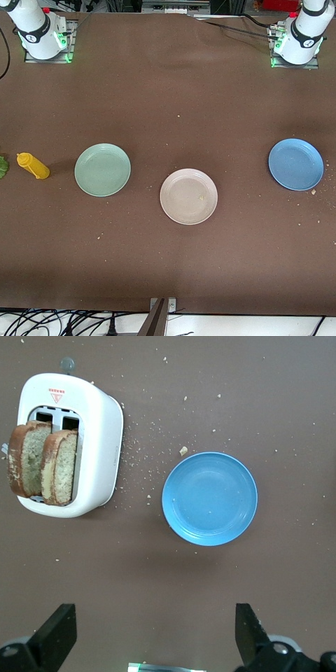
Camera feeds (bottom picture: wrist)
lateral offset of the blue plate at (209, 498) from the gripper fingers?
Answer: That's 8.5cm right.
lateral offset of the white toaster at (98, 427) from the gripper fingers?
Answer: That's 10.7cm left.
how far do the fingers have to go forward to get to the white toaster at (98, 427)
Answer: The white toaster at (98, 427) is 26.9cm ahead.
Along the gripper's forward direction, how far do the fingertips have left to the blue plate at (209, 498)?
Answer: Roughly 42.4cm.
